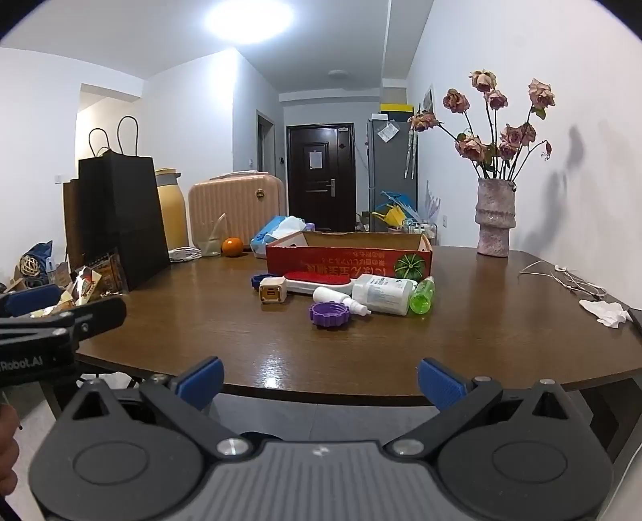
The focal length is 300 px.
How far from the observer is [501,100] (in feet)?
1.775

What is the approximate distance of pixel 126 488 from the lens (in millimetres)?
36

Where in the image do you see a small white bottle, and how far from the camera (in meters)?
[339, 299], 0.436 meters

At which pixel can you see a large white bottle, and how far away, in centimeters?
[383, 295], 42.1 centimeters

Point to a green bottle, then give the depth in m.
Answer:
(423, 297), 0.422 m

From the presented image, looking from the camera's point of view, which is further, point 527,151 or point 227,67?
point 227,67

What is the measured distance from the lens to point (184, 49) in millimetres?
2241

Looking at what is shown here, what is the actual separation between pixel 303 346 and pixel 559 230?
2.822 ft

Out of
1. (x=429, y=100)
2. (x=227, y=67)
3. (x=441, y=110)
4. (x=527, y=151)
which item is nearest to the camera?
(x=527, y=151)

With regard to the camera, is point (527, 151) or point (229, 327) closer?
point (229, 327)

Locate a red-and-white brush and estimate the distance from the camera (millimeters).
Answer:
(317,281), 508 millimeters

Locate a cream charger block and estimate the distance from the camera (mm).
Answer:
(272,291), 486 mm

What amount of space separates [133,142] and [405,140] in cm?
332.2

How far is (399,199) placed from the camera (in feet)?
9.345

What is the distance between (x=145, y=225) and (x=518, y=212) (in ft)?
4.146

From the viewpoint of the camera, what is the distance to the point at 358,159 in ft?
15.613

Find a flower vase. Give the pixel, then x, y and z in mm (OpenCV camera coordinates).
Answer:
(494,217), at (514, -217, 767)

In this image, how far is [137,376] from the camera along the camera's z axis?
0.984 feet

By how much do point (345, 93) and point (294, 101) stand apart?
2.893ft

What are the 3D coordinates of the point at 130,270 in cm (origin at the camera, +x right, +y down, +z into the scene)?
(-43.5, -4.4, 57.8)

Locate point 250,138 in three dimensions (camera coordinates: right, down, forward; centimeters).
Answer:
(-88.4, -189.4, 331.4)

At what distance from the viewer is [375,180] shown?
3.201m

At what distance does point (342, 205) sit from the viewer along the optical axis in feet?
16.549
